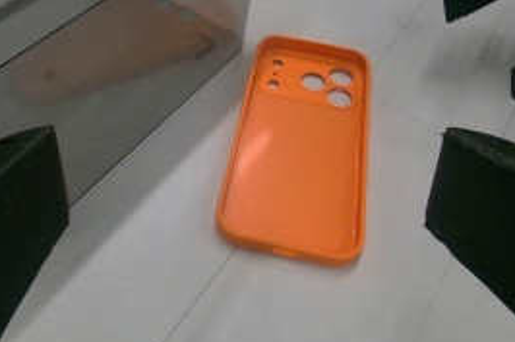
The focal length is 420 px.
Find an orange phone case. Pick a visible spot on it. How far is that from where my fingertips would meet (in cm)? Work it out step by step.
Where the fingertips would meet: pixel (237, 165), depth ≈ 10.8 cm
Orange phone case: pixel (295, 188), depth ≈ 23.2 cm
Ahead = object depth - fingertip depth = 23.2 - 10.8 = 12.4 cm
Right of the fingertips ≈ 3.7 cm
Down from the fingertips ≈ 0.7 cm
Total distance = sqrt(ahead^2 + right^2 + down^2) = sqrt(12.4^2 + 3.7^2 + 0.7^2) = 13.0 cm
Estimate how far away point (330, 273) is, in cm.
20.7
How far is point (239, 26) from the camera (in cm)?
26.6
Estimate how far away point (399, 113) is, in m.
0.27
